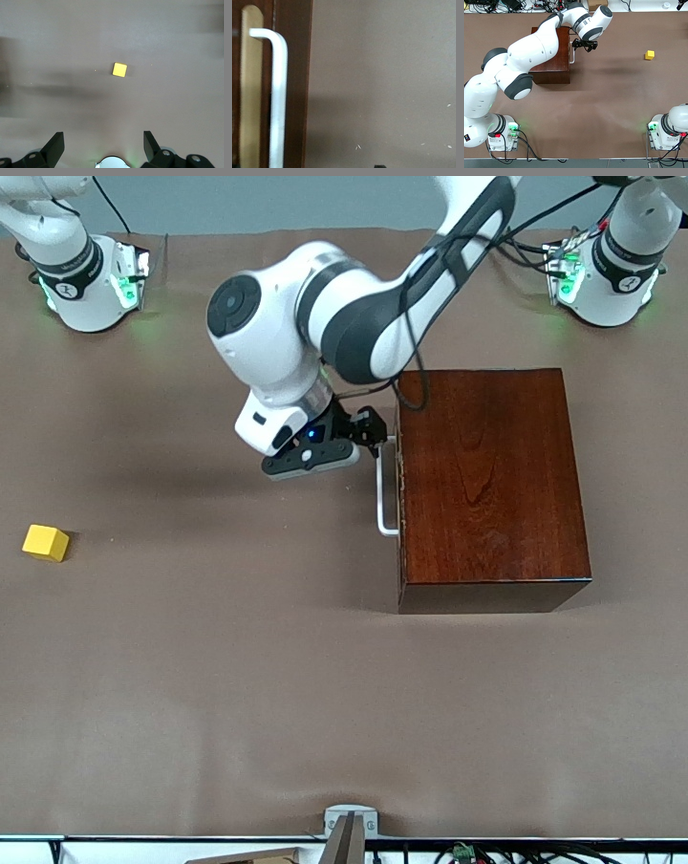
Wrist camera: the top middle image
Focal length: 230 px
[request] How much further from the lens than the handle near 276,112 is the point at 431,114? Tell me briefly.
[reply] Just about 12.2 centimeters.
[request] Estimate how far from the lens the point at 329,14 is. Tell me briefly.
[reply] 34.2 centimeters, roughly.
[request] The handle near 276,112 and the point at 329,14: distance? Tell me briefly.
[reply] Roughly 20.0 centimeters in a straight line.
